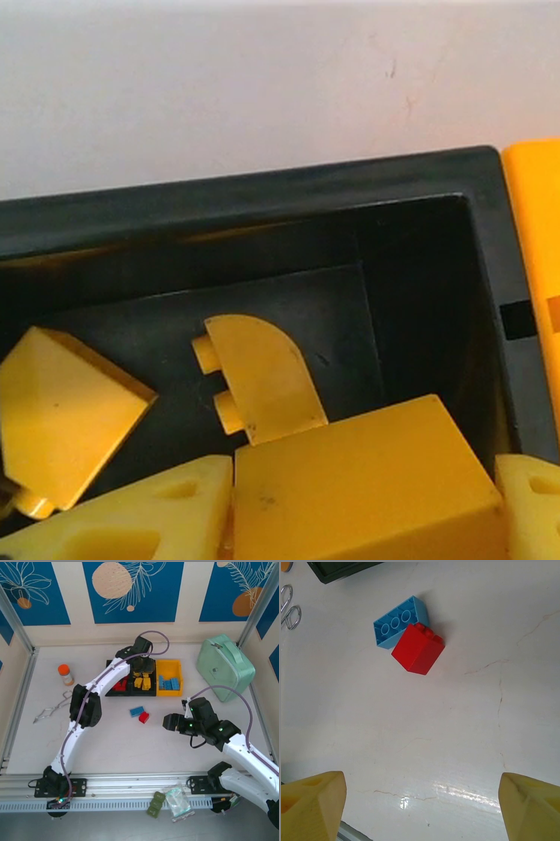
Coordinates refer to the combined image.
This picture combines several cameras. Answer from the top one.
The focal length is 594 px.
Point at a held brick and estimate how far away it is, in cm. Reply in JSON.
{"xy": [369, 489], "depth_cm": 8.3}
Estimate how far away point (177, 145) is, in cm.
17.8
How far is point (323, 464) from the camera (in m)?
0.09
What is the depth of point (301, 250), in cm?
14.3
